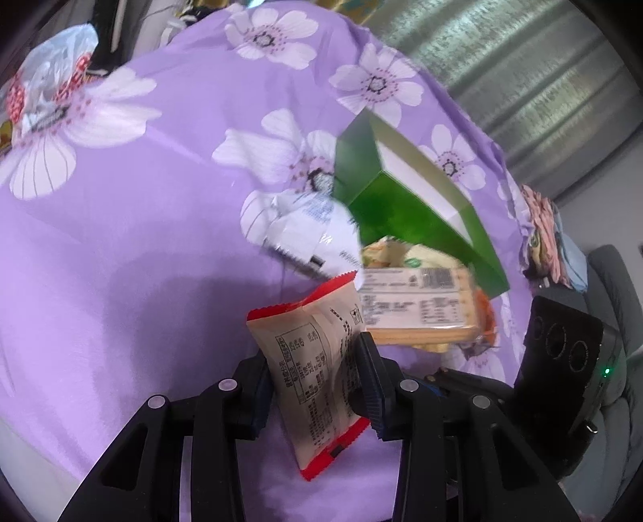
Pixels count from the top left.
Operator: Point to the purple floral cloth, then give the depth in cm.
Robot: (141,241), 11.5 cm
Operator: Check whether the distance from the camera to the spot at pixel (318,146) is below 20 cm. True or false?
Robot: false
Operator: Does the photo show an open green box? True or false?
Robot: true
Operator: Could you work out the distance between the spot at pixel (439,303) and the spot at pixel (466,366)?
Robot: about 16.5 cm
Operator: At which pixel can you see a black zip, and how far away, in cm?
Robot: not found
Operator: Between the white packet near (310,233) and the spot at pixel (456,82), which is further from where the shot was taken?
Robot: the spot at pixel (456,82)
